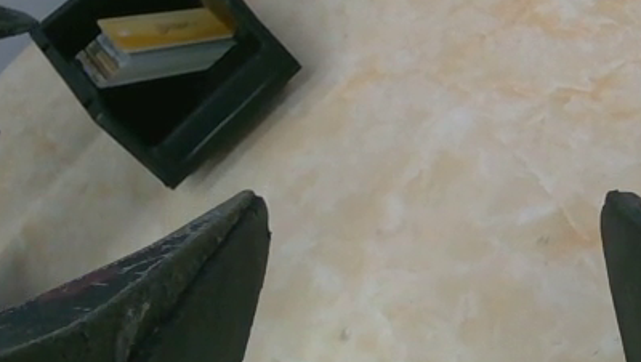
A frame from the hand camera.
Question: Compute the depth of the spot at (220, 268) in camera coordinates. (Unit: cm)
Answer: 12.4

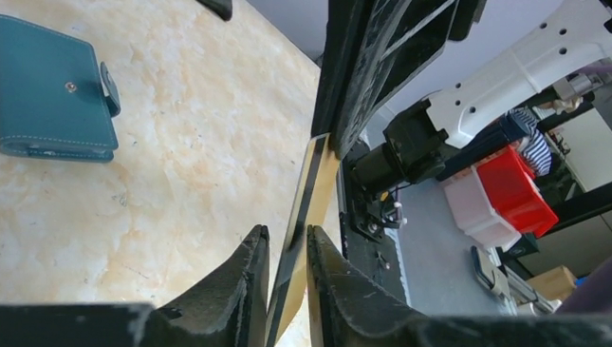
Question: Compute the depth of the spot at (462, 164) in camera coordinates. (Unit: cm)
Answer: 88.4

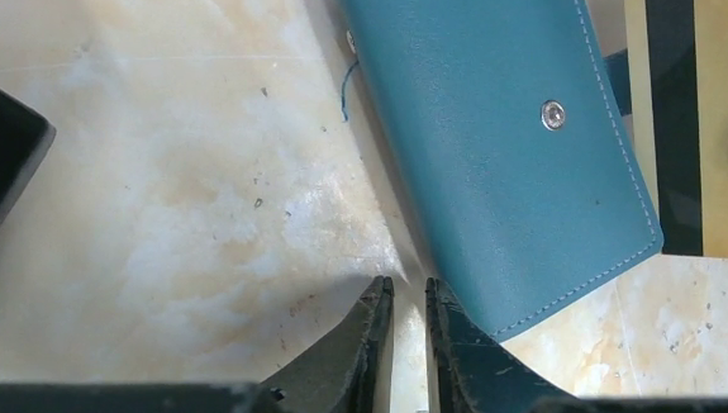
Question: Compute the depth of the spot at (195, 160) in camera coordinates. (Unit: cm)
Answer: 13.9

